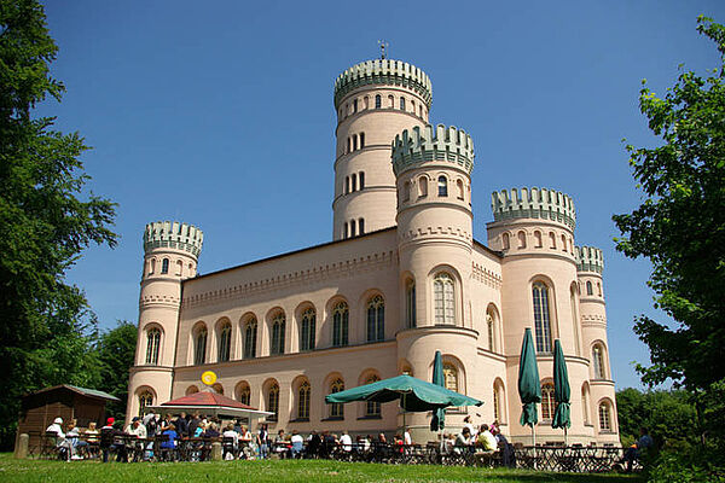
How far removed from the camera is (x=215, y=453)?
20.1 meters

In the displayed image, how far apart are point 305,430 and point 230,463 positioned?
15.9 meters

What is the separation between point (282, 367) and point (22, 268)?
18.1 metres

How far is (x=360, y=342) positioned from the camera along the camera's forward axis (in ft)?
108

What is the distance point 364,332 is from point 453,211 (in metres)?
7.94

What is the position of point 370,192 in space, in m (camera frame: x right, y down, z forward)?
(0.53, -3.32, 42.31)

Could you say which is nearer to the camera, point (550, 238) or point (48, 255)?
point (48, 255)

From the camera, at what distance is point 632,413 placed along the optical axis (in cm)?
6384

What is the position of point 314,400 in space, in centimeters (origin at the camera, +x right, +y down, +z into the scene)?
(-257, 856, 3359)

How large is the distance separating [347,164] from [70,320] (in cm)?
2239

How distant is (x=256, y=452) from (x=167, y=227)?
2277 cm

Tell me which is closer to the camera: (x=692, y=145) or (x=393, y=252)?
(x=692, y=145)

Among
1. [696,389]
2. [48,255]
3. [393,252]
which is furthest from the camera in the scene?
[393,252]

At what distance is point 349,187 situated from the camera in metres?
43.6

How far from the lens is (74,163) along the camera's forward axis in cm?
2388

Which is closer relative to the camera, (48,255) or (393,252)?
(48,255)

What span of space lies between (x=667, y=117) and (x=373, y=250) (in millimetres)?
18125

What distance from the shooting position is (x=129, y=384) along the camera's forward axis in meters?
41.8

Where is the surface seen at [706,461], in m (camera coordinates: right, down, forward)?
(5.46, 3.50, 9.90)

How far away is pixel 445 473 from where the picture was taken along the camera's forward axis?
1539cm

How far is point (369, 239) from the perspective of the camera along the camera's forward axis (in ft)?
112

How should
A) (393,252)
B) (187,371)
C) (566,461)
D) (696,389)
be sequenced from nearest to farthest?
1. (696,389)
2. (566,461)
3. (393,252)
4. (187,371)

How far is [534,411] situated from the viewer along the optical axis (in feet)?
77.1
